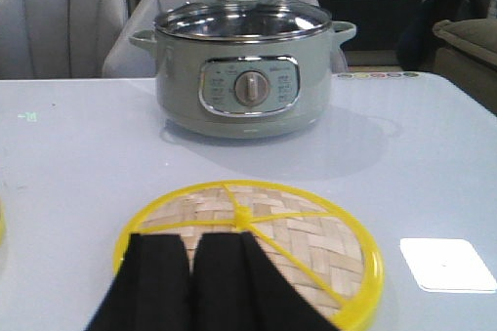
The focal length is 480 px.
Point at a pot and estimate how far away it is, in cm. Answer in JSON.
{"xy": [242, 57], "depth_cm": 55.9}
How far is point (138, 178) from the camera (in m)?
0.559
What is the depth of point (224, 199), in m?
0.448
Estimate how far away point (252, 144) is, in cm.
62.9
